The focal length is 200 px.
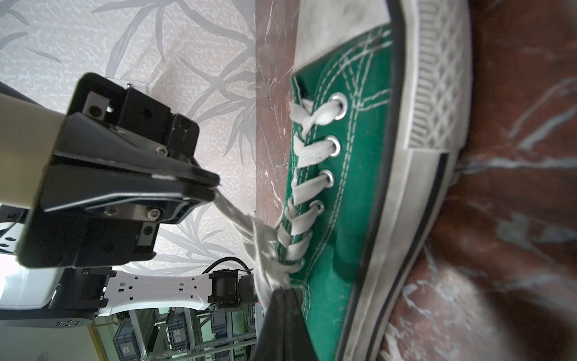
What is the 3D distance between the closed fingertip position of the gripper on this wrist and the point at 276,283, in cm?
0.8

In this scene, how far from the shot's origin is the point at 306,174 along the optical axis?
10.7 centimetres

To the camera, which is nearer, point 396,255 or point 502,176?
point 502,176

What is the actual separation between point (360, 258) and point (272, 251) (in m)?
0.048

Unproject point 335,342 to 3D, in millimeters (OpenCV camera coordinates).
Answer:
(29, 80, 109)

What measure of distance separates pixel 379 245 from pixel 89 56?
2.716 feet

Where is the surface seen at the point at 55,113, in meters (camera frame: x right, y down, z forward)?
(-0.126, -0.036, 0.114)

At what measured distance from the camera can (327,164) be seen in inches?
3.93

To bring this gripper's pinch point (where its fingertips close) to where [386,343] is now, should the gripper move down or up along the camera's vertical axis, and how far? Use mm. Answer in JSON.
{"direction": "down", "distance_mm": 33}

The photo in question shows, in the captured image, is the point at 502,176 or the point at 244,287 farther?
the point at 244,287

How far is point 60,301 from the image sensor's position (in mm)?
322

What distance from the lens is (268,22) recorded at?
39.0 centimetres

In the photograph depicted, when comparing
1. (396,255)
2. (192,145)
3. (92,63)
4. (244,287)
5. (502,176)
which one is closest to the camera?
(502,176)

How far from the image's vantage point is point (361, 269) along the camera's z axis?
89 millimetres

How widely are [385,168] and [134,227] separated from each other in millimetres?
153

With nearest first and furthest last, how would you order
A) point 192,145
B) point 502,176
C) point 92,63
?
point 502,176 → point 192,145 → point 92,63

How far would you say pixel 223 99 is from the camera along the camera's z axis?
672 millimetres

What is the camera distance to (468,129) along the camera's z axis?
0.069m

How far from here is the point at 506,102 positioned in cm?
5.9

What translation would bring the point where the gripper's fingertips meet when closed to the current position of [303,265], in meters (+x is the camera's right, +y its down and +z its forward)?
(0.015, -0.003, 0.030)

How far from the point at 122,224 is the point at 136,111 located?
0.225 feet

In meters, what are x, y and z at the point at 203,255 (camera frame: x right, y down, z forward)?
(-0.320, 0.282, 0.834)

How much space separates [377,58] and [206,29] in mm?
708

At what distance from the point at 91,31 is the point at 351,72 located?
2.617ft

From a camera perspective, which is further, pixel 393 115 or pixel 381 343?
pixel 381 343

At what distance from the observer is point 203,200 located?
0.273 feet

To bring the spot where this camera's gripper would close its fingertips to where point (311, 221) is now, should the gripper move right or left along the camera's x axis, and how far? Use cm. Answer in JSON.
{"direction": "right", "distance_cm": 1.7}
